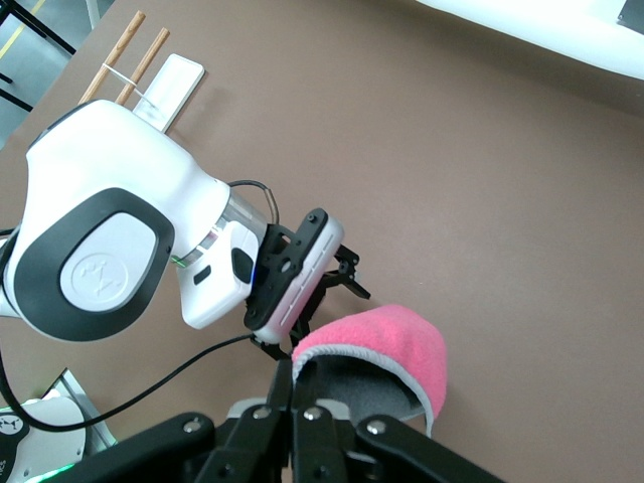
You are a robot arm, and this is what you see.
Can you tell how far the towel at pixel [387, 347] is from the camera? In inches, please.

The towel at pixel [387, 347] sits about 6.3 in away.

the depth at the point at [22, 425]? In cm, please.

The camera is 60.0 cm from the point at [22, 425].

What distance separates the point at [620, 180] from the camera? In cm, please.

Close to 52.3 cm.

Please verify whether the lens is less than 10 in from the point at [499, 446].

No.

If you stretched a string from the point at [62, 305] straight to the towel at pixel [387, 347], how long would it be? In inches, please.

They're about 8.7 in apart.

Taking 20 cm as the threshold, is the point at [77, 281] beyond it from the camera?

Yes.

